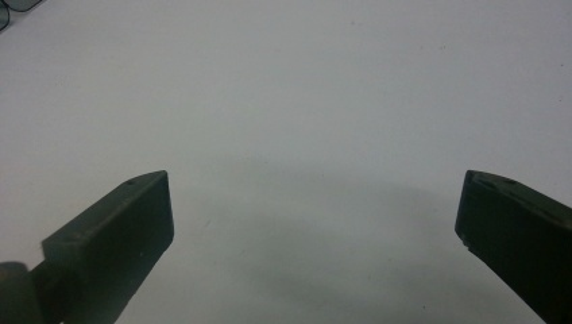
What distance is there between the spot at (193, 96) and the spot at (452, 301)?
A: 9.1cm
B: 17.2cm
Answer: B
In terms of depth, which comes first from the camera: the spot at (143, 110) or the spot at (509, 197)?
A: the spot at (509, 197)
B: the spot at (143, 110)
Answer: A
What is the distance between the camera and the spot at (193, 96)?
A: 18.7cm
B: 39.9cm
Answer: A
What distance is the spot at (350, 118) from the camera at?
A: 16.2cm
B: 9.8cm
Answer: A
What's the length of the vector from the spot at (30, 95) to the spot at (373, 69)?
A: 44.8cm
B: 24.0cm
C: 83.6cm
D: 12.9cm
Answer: B
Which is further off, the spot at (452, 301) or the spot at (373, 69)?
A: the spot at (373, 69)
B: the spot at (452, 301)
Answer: A
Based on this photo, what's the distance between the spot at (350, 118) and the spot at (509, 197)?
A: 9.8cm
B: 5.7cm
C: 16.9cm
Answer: A
